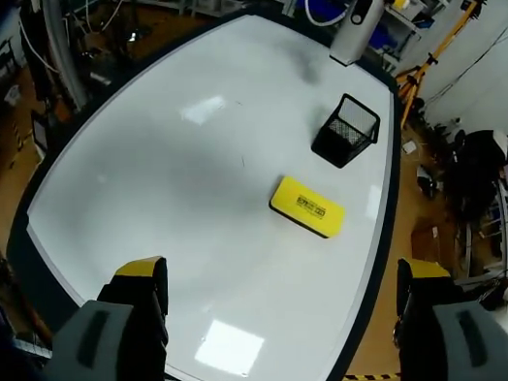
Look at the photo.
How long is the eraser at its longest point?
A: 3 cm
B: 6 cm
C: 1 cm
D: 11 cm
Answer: D
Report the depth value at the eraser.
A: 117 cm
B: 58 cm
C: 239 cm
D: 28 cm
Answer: D
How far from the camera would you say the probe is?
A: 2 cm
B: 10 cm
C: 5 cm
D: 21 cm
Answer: D
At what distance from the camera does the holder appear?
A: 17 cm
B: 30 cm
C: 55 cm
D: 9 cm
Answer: B
